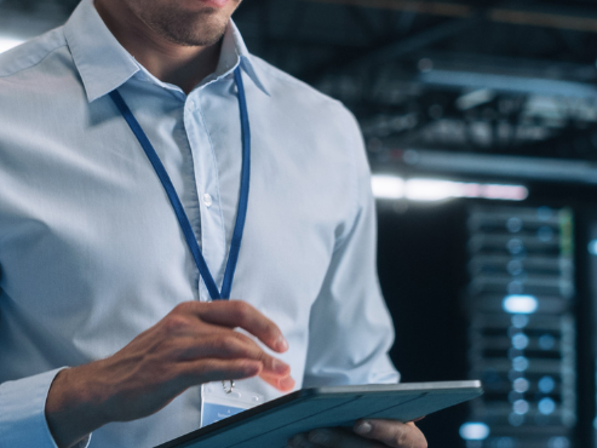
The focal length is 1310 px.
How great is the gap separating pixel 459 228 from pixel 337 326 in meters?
5.08

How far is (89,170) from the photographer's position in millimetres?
1250

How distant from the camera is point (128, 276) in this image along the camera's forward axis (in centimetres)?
123

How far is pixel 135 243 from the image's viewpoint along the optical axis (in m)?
1.24

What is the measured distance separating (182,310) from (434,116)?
15.7 meters

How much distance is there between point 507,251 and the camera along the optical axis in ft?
22.1

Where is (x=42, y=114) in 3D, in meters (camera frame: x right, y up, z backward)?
(-0.25, 0.11, -1.26)

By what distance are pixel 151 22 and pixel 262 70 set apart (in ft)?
0.74

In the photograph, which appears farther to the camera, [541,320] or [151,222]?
[541,320]

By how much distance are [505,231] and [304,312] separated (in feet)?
17.9

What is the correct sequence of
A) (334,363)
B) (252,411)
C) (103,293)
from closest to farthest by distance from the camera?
(252,411) < (103,293) < (334,363)

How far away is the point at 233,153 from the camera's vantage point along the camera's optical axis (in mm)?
1371

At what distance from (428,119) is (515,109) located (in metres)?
1.84

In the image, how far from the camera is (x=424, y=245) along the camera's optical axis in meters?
6.60

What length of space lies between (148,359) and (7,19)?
13.3 m

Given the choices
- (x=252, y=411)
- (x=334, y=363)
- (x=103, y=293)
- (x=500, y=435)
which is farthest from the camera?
(x=500, y=435)

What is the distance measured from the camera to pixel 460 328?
6444 millimetres

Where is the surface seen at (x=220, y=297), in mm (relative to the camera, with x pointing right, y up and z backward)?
(-75, -71, -1274)

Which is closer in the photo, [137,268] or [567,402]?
[137,268]

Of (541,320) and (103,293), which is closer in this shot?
(103,293)

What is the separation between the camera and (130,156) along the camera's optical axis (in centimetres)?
128

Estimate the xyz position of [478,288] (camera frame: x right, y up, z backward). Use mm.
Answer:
(906, -325, -6581)

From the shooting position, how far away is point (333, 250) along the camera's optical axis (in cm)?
150
